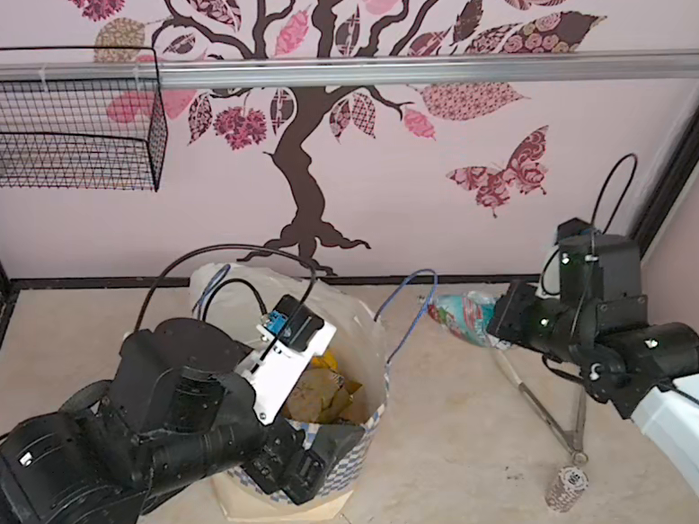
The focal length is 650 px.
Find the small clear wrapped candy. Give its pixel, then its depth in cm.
(571, 481), 90.2 cm
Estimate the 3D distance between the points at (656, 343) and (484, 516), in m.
0.48
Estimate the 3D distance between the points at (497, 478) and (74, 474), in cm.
75.8
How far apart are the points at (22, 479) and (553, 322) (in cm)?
50.7
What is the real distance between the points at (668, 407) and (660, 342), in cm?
6.2
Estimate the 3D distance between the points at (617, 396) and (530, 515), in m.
0.44
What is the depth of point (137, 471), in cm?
41.3
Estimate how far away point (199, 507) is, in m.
0.96
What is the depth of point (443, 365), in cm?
110.5
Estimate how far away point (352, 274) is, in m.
1.26
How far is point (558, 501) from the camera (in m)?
0.93
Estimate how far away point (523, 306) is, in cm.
69.9
